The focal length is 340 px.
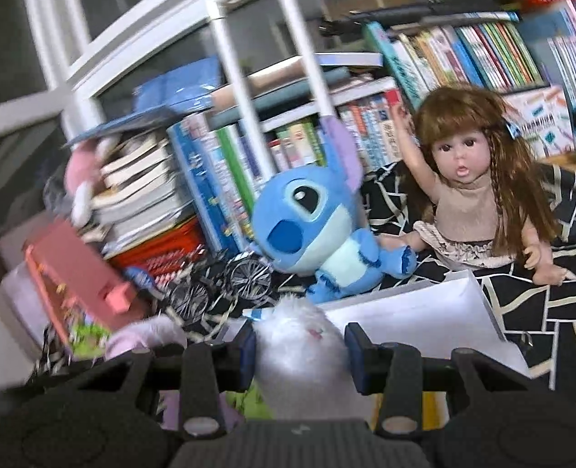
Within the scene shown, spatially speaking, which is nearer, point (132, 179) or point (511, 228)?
point (511, 228)

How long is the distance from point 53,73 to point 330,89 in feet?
2.554

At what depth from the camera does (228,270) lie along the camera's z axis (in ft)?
1.728

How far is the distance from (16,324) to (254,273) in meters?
0.528

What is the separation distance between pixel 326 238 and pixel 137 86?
65.2 cm

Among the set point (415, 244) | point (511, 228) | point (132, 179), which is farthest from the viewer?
point (132, 179)

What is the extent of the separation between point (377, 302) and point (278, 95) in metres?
0.319

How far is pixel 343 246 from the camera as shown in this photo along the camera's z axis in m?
0.408

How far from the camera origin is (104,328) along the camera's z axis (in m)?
0.501

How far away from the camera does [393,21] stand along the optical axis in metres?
0.418

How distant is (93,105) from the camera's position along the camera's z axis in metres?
0.763

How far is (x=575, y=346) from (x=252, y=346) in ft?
0.932

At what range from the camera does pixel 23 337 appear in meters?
0.524

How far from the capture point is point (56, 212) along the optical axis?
26.14 inches

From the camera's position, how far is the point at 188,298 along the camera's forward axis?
537mm

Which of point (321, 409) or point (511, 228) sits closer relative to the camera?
point (321, 409)

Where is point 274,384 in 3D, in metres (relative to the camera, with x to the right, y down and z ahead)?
(-0.006, 0.060, 0.126)

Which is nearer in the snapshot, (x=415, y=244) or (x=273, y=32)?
(x=415, y=244)

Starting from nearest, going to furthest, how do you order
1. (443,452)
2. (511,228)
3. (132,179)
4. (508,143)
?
(443,452) → (508,143) → (511,228) → (132,179)

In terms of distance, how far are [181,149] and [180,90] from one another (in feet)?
0.772

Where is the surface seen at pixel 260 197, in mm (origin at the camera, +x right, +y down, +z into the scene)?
(-34, -46, 430)

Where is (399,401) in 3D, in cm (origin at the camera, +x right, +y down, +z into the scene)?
(2.6, 3.9, 6.9)

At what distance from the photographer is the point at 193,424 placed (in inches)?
2.40
